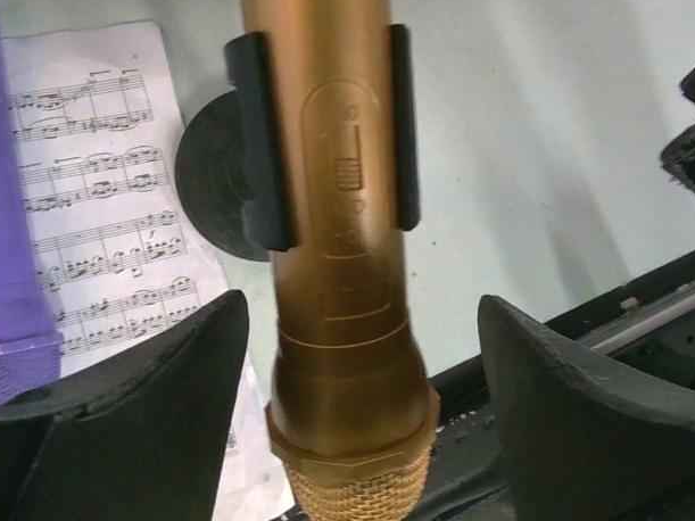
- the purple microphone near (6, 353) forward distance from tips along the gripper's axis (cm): 3.2
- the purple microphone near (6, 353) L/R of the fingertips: left
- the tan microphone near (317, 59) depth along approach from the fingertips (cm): 1.1
